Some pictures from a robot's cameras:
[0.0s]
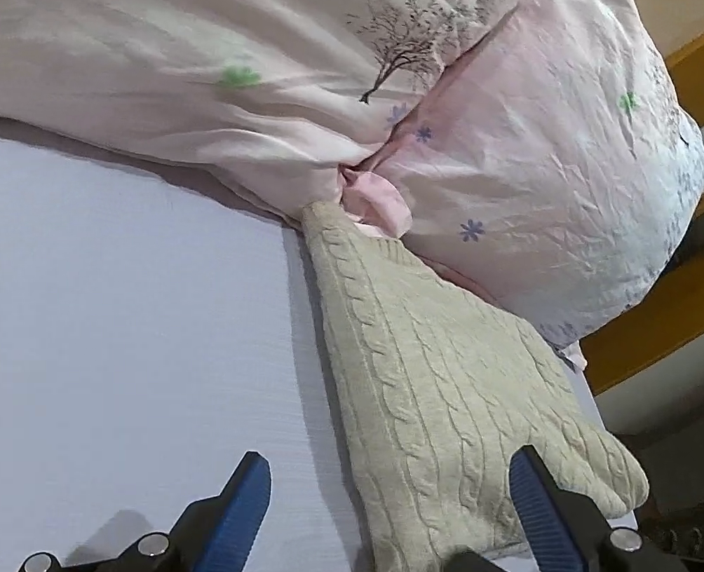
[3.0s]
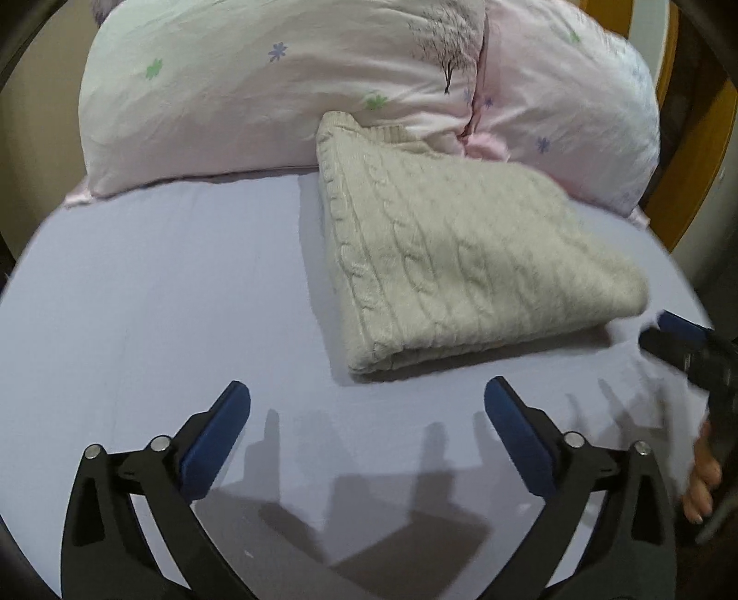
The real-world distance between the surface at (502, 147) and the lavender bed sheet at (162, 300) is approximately 398 millimetres.
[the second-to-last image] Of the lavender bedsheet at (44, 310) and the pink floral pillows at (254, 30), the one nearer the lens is the lavender bedsheet.
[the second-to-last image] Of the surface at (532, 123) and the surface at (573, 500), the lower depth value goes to the surface at (573, 500).
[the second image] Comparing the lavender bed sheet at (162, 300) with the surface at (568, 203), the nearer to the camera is the lavender bed sheet at (162, 300).
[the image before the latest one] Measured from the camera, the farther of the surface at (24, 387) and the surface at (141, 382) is the surface at (141, 382).
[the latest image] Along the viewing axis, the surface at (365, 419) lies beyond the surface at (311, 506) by 29 millimetres.
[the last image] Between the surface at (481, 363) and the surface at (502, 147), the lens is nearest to the surface at (481, 363).
